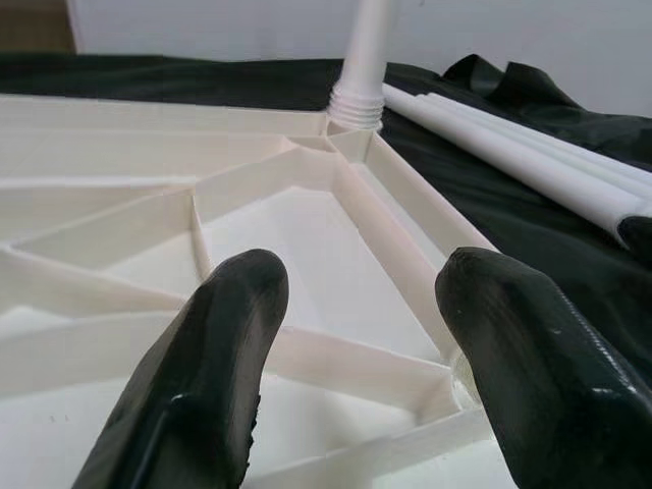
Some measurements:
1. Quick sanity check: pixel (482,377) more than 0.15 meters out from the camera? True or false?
false
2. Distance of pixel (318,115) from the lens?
~38 centimeters
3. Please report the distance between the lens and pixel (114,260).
~21 centimeters
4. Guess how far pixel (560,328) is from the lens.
~6 centimeters
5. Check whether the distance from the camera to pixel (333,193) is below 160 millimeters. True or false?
false
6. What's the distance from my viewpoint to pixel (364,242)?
~28 centimeters
